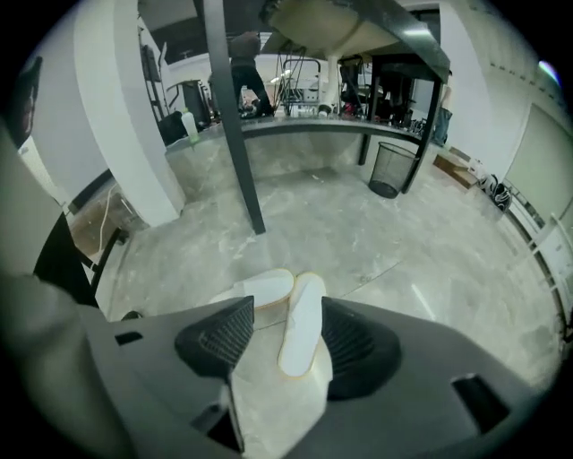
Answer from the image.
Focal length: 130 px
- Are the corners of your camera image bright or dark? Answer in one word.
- Dark
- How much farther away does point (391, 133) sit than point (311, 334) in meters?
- 0.171 meters
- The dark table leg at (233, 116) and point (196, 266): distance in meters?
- 0.457 meters
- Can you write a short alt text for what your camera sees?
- A fisheye view past a dark gripper shows a pale, shiny floor with a dark-legged table and cluttered equipment beyond.
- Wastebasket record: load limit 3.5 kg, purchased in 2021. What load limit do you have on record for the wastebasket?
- The wastebasket's load limit is recorded as 3.5 kg.
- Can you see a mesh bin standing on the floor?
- Yes, a dark mesh bin is standing on the floor near a table leg.
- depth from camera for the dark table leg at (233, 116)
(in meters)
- 0.231 meters
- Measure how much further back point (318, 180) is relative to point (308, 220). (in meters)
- 0.219 meters
